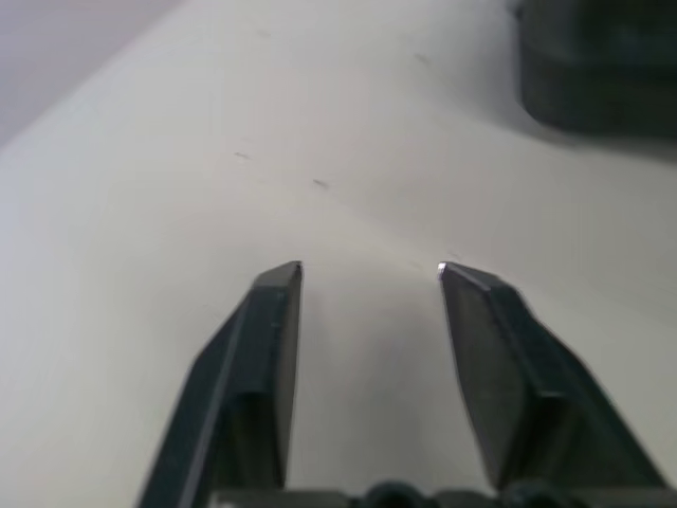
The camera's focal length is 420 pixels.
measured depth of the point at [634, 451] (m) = 0.060
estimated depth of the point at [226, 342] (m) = 0.068
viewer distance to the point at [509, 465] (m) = 0.070
